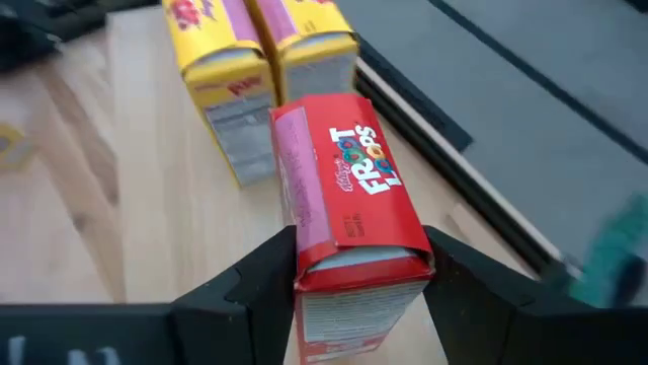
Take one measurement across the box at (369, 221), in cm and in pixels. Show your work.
Physical size ≈ 3.5 cm
Endpoints: (297, 231), (416, 216)
Apparent size = sqrt((416 - 297)^2 + (231 - 216)^2) = 120 px
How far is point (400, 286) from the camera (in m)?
0.09
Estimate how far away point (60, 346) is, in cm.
3.4
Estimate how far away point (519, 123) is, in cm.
154.8
